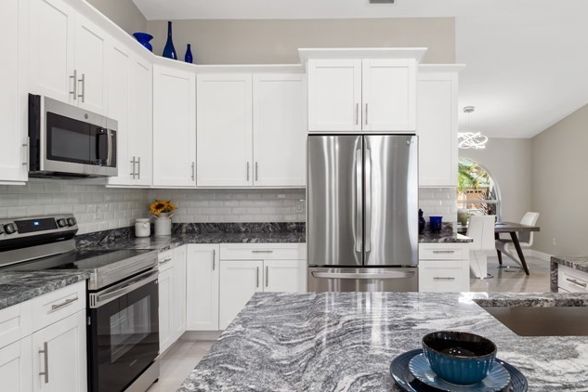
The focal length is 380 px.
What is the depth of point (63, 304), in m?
1.841
